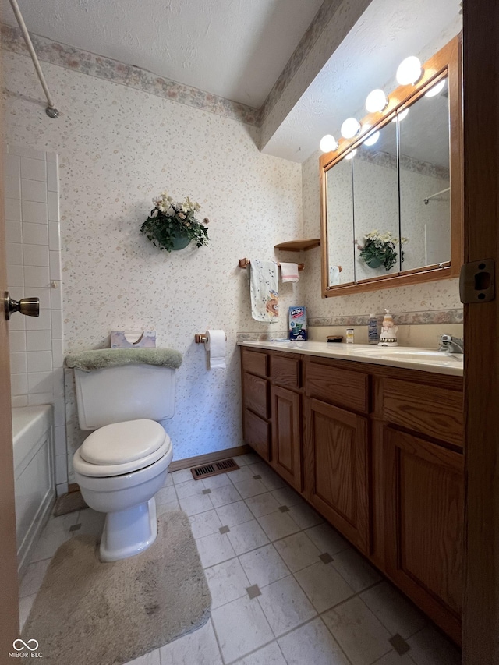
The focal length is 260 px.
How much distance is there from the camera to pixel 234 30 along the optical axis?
1.37m

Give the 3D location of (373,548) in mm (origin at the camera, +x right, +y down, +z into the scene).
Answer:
(425, 743, 879)

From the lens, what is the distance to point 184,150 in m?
1.69

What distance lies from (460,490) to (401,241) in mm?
1093

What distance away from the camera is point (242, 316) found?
1888 mm

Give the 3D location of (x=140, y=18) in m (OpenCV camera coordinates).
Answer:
(-0.55, -1.60, 1.30)

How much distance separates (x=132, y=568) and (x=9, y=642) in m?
0.63

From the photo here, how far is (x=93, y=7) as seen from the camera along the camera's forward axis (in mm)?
1257

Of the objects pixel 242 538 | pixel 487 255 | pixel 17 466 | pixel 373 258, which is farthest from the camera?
pixel 373 258

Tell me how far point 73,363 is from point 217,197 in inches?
54.1

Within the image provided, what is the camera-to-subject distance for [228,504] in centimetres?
137

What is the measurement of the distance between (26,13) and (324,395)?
2350mm

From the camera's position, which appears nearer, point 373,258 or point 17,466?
point 17,466

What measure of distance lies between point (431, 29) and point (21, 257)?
7.24ft

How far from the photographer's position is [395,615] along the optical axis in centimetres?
84

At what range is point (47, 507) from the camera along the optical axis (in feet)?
4.23

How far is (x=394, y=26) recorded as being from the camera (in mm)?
1089

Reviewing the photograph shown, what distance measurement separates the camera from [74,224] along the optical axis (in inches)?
57.3

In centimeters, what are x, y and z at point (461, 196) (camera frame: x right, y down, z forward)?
(84, -54, 101)

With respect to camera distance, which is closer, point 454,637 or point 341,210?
point 454,637

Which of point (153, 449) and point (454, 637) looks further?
point (153, 449)

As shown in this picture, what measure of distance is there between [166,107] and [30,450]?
206cm

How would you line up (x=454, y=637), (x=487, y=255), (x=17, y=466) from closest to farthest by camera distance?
1. (x=487, y=255)
2. (x=454, y=637)
3. (x=17, y=466)
